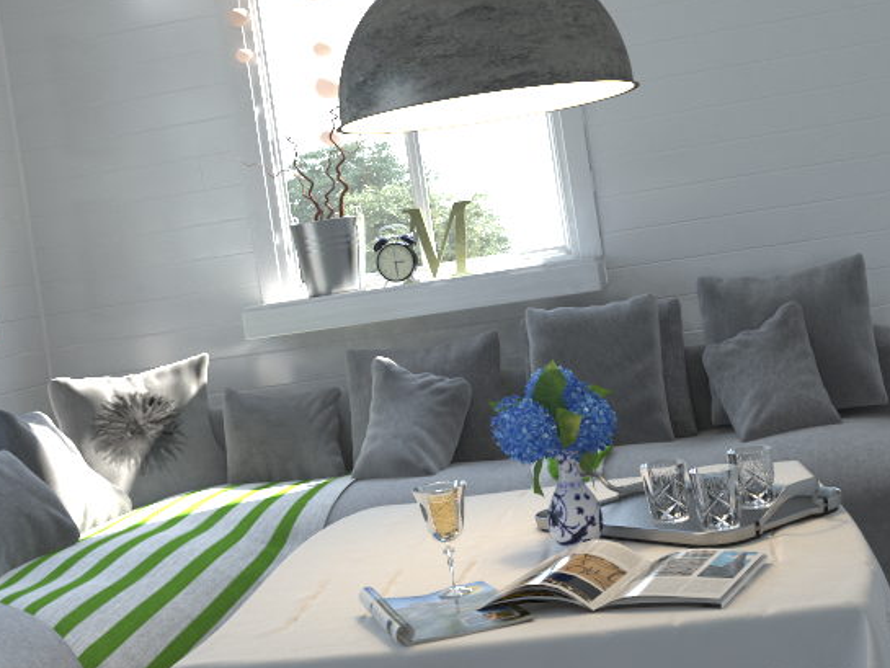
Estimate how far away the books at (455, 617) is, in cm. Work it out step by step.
Opposite edges: (371, 616), (525, 609)
Actual span ≈ 26.0 cm
Span in pixels = sqrt((525 - 371)^2 + (616 - 609)^2) = 154 px
Focal length ≈ 1450 px
Distance from the camera = focal length * actual span / span in pixels = 1450 * 26.0 / 154 = 244.8 cm
